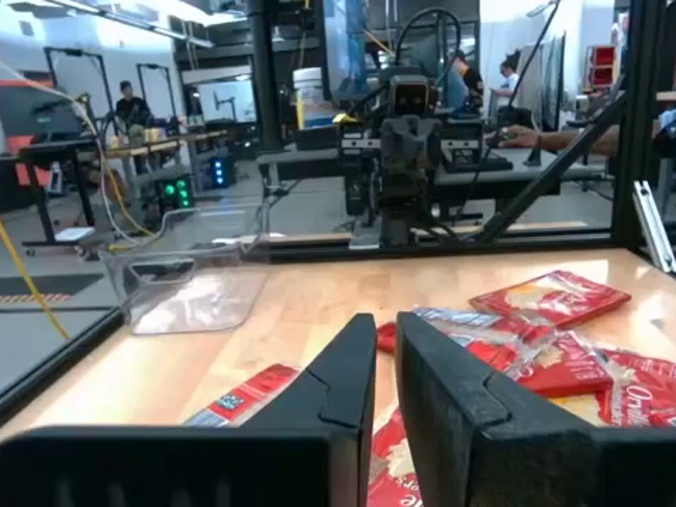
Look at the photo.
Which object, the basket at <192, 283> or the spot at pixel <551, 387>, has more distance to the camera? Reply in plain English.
the basket at <192, 283>
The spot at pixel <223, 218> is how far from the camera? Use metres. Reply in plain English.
The spot at pixel <223, 218> sits about 0.725m away.
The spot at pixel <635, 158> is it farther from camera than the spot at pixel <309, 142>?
no
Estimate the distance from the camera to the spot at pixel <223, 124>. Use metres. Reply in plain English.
I'd say 4.762m.
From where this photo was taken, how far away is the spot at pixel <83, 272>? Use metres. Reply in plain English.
It's 3.403m away.
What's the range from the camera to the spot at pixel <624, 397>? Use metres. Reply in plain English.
Close to 0.345m.
